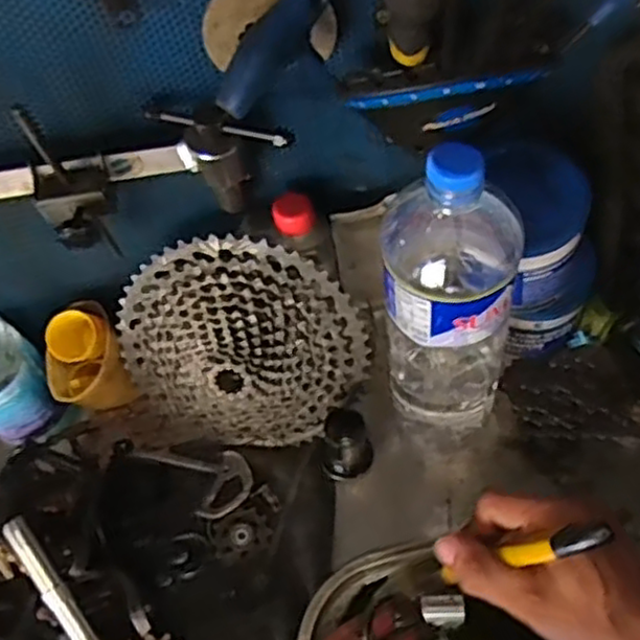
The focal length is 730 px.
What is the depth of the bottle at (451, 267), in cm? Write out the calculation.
Opposite edges: (467, 144), (422, 421)
Actual span ≈ 20.1 cm
Span in pixels = √((467 − 422)² + (421 − 144)²) = 281 px
Distance from the camera = focal length × actual span ÷ span in pixels = 730 × 20.1 ÷ 281 = 52.2 cm
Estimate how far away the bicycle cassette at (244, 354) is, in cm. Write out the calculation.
Opposite edges: (119, 340), (369, 340)
Actual span ≈ 19.6 cm
Span in pixels = 369 − 119 = 250 px
Distance from the camera = focal length × actual span ÷ span in pixels = 730 × 19.6 ÷ 250 = 57.2 cm
